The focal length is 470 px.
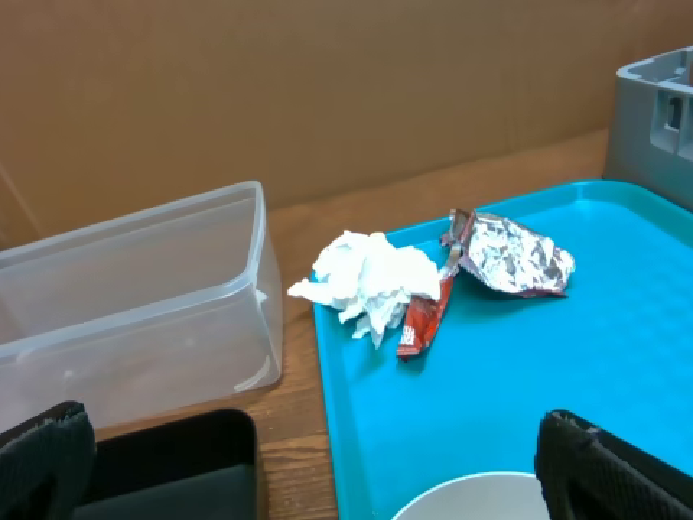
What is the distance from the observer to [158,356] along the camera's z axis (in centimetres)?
30.9

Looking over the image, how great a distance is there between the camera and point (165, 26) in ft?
1.698

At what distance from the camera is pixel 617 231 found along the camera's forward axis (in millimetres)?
406

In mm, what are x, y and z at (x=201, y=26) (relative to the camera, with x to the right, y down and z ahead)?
(-165, -264, 518)

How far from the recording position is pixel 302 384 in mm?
340

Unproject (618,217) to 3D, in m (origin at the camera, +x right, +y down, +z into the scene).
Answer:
(0.237, -0.037, 0.424)

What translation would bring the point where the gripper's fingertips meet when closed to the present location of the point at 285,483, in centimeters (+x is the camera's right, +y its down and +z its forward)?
(-2.9, 9.8, 18.0)

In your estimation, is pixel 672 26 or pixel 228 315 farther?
pixel 672 26

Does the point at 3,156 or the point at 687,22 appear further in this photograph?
the point at 3,156

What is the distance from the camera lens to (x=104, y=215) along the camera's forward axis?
2.098 feet

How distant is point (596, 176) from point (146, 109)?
0.521 meters

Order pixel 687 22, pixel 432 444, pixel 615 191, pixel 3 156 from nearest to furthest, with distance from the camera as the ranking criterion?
pixel 432 444
pixel 615 191
pixel 687 22
pixel 3 156

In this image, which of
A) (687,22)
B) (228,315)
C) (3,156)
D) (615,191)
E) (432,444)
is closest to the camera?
(432,444)

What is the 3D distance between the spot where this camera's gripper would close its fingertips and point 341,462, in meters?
0.186

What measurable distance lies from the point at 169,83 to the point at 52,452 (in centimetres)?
55.6

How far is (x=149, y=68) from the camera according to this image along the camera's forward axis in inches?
21.29

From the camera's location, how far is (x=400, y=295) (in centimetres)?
34.3

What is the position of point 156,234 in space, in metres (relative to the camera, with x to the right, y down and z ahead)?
(-0.186, -0.025, 0.446)

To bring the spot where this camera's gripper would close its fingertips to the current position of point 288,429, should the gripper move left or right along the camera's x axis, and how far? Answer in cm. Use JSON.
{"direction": "left", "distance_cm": 3.2}

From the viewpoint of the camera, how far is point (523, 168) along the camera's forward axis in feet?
1.828

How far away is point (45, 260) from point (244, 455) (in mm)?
311

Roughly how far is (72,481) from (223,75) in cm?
53.8

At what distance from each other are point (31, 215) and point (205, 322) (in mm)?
506

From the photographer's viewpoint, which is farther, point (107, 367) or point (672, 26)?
point (672, 26)

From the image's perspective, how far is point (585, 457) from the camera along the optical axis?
8.1cm

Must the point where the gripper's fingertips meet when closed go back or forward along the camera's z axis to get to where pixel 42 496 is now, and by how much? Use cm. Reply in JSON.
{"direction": "back", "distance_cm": 1.8}

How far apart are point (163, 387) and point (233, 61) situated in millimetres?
387
